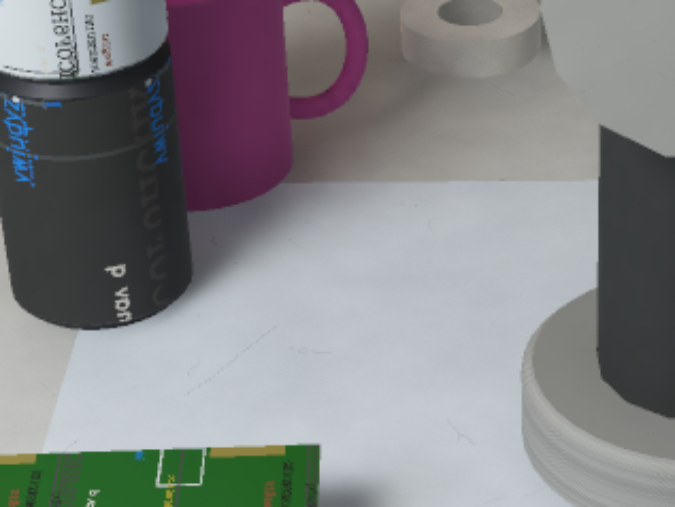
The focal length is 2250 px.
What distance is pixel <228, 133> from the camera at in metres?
about 0.968 metres
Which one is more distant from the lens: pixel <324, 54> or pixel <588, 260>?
pixel <324, 54>
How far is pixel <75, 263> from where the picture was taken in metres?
about 0.886 metres
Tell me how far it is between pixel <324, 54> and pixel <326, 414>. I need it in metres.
about 0.306 metres
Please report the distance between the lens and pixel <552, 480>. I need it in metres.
about 0.792 metres
